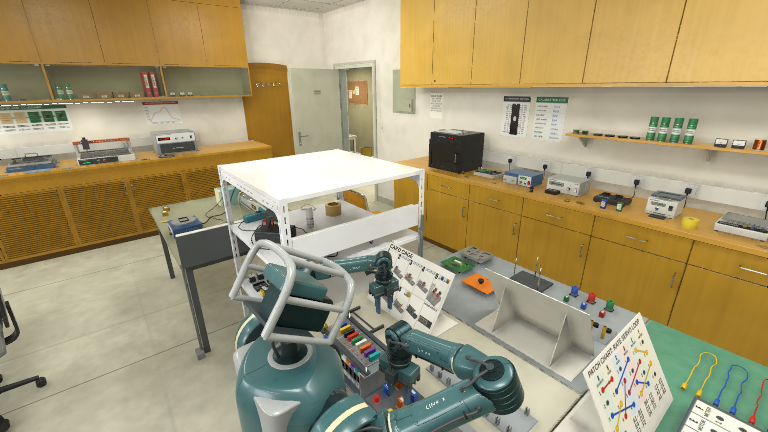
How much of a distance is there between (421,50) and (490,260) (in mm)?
2776

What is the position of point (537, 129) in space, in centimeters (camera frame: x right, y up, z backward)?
(149.7, 84.3, -345.4)

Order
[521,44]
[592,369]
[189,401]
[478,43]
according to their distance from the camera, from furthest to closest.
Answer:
1. [478,43]
2. [521,44]
3. [189,401]
4. [592,369]

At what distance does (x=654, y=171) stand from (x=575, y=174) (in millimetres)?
584

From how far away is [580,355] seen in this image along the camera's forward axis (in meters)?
1.373

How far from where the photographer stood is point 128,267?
3782mm

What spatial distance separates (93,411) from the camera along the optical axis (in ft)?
6.896

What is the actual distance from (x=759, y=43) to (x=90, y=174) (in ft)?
18.933

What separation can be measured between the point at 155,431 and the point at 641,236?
326.0 cm

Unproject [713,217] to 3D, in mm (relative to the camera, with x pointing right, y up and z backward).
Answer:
(2295, -10, -2468)

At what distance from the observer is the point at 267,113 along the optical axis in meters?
5.711

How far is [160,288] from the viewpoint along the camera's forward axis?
3.379 metres

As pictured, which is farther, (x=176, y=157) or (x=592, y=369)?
(x=176, y=157)

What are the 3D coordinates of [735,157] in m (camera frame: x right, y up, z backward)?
(2.400, 0.399, -2.419)

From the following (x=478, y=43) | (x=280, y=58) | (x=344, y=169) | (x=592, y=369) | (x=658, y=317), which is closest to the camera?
(x=592, y=369)

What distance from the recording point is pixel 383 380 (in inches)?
48.85

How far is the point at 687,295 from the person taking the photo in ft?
7.582

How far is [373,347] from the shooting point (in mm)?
1229

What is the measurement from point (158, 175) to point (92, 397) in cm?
289.4

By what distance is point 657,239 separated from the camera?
2.371 m

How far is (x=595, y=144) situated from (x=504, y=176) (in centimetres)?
79.1

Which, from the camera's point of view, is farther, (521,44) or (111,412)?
(521,44)

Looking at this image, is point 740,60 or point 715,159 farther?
point 715,159
